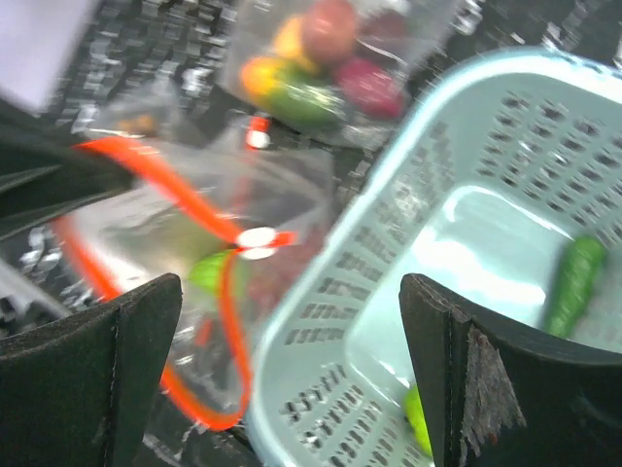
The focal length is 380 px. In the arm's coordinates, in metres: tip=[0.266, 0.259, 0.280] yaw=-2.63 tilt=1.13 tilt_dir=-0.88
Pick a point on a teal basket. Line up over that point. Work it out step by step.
Teal basket: pixel (501, 167)
Going straight down, the gripper lands at: (387, 303)
Gap right in the image ≈ 0.109 m
Gap up in the image ≈ 0.111 m
Image right, in the arm's axes = (cos(yaw), sin(yaw)) = (cos(-2.63), sin(-2.63)) = (-0.872, -0.490)
Image up, in the arm's axes = (-sin(yaw), cos(yaw)) = (0.490, -0.872)
Move = gap right × image right + gap up × image up = 0.109 × (-0.872, -0.490) + 0.111 × (0.490, -0.872) = (-0.041, -0.150) m
New position = tip + move = (0.266, 0.259) + (-0.041, -0.150) = (0.225, 0.109) m
Distance to move = √((-0.041)² + (-0.150)²) = 0.156 m
Lined up before the move (within 0.02 m)? 0.156 ≥ 0.02, so no
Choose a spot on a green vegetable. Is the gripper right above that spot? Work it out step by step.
Green vegetable: pixel (584, 257)
Going straight down, the gripper lands at: (387, 303)
Gap right in the image ≈ 0.168 m
Gap up in the image ≈ 0.034 m
Image right, in the arm's axes = (cos(yaw), sin(yaw)) = (cos(-2.63), sin(-2.63)) = (-0.872, -0.490)
Image up, in the arm's axes = (-sin(yaw), cos(yaw)) = (0.490, -0.872)
Move = gap right × image right + gap up × image up = 0.168 × (-0.872, -0.490) + 0.034 × (0.490, -0.872) = (-0.130, -0.112) m
New position = tip + move = (0.266, 0.259) + (-0.130, -0.112) = (0.136, 0.147) m
Distance to move = √((-0.130)² + (-0.112)²) = 0.172 m
Lined up (within 0.02 m)? 0.172 ≥ 0.02, so no
